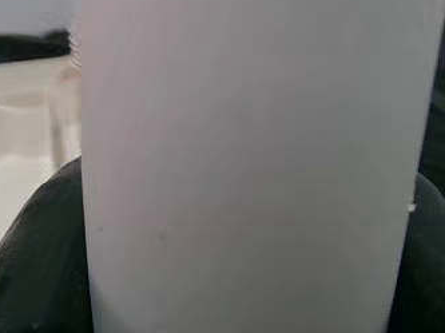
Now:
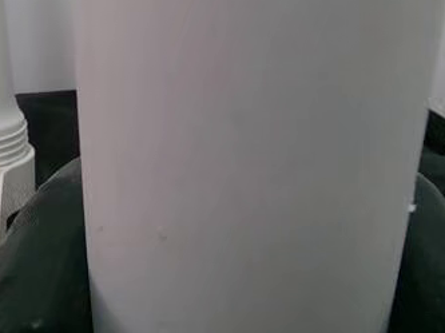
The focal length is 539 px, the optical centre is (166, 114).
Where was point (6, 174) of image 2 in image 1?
hidden
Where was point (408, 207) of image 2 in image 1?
on the gripper
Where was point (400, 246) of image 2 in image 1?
on the gripper
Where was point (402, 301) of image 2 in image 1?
on the gripper
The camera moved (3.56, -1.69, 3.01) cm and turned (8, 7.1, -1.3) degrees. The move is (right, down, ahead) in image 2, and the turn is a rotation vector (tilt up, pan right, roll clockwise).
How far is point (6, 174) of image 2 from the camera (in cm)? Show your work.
Match in image 1: hidden, so can't triangulate
Depth ≈ 42.2 cm
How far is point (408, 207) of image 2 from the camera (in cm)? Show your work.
Match in image 1: it moves with the camera, so can't triangulate
Depth ≈ 5.9 cm
